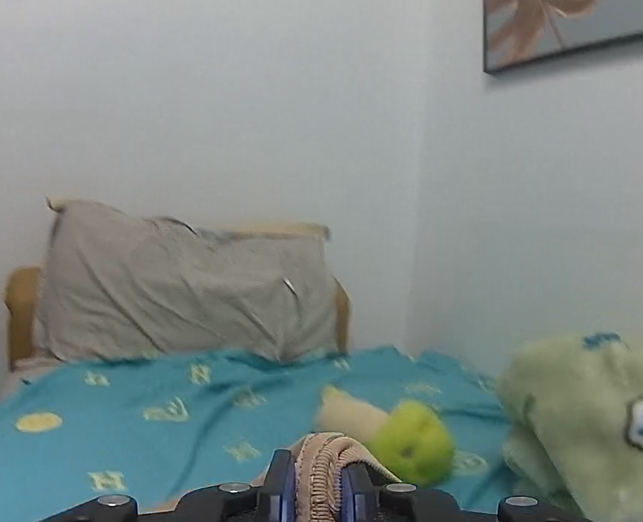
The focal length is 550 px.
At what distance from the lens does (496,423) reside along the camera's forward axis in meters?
0.892

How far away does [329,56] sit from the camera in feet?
4.872

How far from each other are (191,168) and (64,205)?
34.3 centimetres

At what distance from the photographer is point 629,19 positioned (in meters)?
0.917

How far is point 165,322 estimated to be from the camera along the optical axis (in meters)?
1.107

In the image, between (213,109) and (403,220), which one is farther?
(403,220)

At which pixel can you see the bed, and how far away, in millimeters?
(133, 414), 773 millimeters

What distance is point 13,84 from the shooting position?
3.830ft

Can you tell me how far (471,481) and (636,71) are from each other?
0.856 meters

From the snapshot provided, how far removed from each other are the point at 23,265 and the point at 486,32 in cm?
130.0

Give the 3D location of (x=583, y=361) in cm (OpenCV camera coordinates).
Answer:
(28.6, 10.3, 54.8)

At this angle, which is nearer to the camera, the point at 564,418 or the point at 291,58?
the point at 564,418

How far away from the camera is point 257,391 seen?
3.114 feet

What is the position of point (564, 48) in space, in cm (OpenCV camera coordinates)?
(53.5, -48.8, 108.7)

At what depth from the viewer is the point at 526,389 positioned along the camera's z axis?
58.5 cm

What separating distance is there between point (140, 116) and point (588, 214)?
1.061m

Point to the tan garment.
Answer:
[320,480]

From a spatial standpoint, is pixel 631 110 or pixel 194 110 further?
pixel 194 110

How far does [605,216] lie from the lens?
40.35 inches
